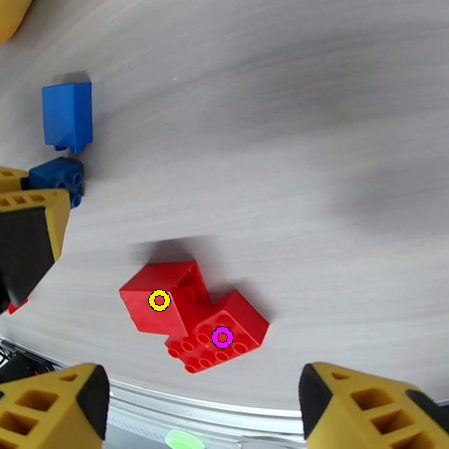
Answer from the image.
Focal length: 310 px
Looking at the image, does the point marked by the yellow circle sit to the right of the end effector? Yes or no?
No.
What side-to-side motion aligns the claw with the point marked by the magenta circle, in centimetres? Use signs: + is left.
-0.6
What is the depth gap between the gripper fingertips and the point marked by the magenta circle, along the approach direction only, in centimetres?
6.4
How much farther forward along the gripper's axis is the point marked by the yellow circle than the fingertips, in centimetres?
6.8
